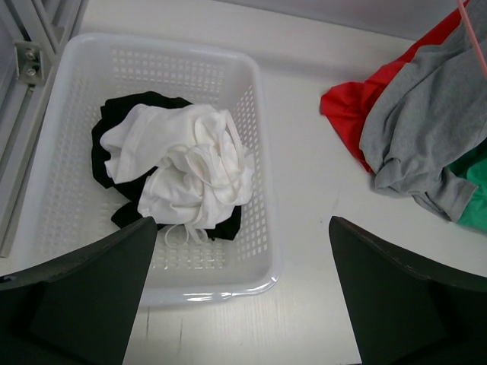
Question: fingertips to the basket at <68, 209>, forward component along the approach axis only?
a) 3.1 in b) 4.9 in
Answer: b

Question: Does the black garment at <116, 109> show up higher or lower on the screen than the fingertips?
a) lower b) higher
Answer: b

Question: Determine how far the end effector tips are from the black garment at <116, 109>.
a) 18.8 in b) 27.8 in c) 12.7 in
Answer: c

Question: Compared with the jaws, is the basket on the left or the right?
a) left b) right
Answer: a

